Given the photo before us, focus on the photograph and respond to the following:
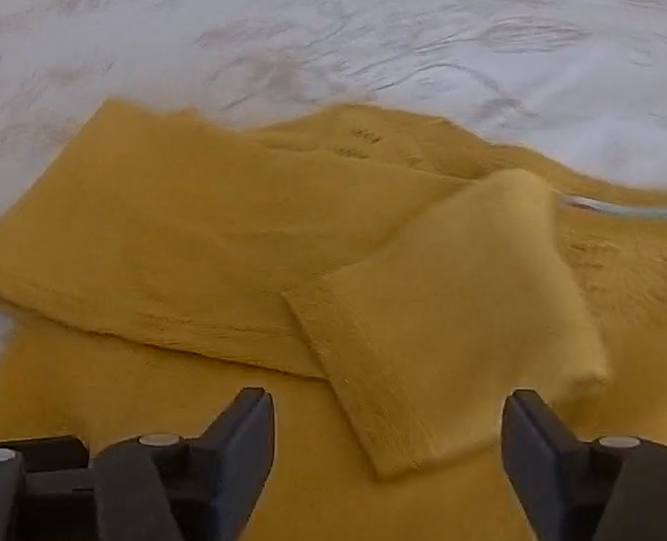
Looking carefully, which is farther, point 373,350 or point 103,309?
point 103,309

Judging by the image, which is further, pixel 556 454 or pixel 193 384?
pixel 193 384

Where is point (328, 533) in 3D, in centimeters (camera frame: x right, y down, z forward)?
(-0.2, 6.2, 17.1)

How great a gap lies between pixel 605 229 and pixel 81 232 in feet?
0.647

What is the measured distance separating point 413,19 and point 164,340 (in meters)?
0.271

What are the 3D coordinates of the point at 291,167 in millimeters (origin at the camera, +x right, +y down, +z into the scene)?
(-17, -41, 305)

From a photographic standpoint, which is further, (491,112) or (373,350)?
(491,112)

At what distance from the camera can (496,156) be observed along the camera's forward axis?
0.293 metres

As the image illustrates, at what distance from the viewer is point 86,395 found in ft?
0.728

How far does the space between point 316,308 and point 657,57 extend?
0.238m

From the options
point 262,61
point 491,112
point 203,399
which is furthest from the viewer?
point 262,61

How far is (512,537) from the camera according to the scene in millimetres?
161

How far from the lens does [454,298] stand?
0.229 meters

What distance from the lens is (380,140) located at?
1.038 ft

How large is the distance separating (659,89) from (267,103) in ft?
0.619

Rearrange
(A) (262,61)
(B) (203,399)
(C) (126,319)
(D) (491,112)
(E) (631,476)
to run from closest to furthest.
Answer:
(E) (631,476) → (B) (203,399) → (C) (126,319) → (D) (491,112) → (A) (262,61)

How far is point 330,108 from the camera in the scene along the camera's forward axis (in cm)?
34.4

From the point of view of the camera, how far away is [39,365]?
23.5 centimetres

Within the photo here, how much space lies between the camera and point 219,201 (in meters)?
0.294

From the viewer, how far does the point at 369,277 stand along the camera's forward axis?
24.4cm

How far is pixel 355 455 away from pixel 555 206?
4.82 inches

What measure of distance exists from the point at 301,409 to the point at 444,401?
3.9 cm

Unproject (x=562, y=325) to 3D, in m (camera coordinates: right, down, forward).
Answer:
(0.064, 0.016, 0.206)
